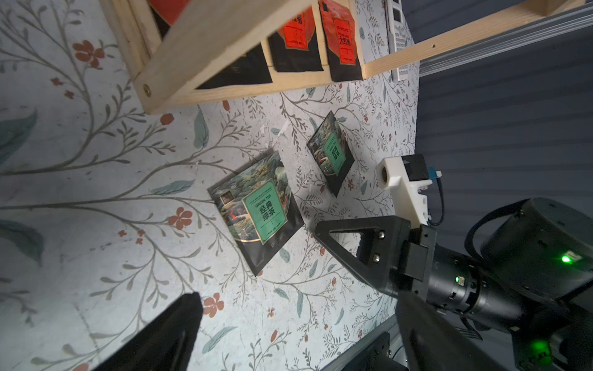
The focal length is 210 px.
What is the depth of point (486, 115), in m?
0.583
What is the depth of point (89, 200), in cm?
11.7
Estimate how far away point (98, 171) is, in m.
0.120
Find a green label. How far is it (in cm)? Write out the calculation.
Position in the image: (262, 202)
Edge pixels: (256, 189), (276, 231)
Apparent size = sqrt((276 - 256)**2 + (231 - 189)**2) = 47 px
Actual size ~ 4.8 cm
Depth = focal length * actual size / apparent size = 210 * 4.8 / 47 = 21.4 cm
